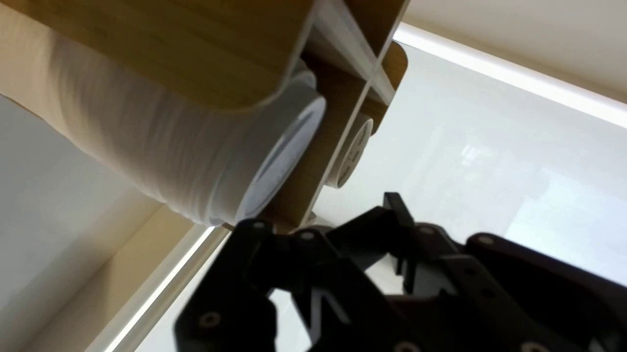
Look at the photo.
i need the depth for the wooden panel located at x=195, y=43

126 mm

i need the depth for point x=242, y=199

153 mm

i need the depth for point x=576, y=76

1077 mm

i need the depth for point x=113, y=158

157 mm

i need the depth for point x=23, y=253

593 mm

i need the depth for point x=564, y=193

1080 mm

